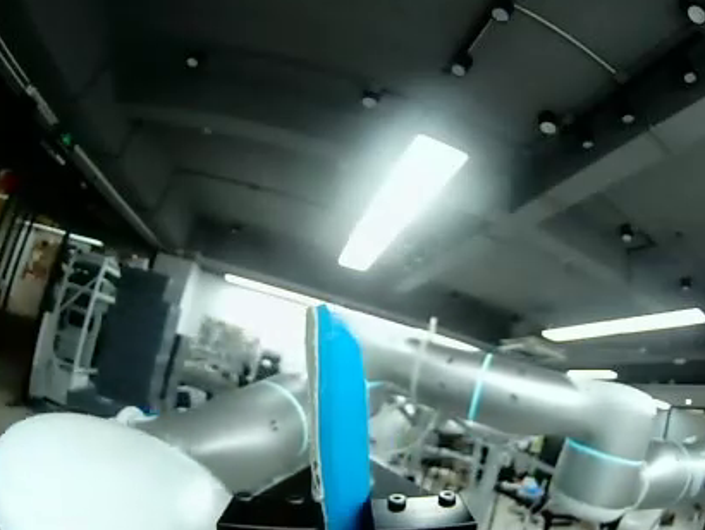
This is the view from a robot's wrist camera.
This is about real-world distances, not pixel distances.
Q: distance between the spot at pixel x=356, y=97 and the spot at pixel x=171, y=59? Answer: 143 centimetres
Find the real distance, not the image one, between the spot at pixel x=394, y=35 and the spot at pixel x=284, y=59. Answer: 74 centimetres
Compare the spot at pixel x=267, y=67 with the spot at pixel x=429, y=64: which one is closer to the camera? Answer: The spot at pixel x=429, y=64
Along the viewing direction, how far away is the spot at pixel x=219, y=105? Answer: 261 centimetres
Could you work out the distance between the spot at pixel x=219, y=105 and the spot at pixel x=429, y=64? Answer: 165 centimetres
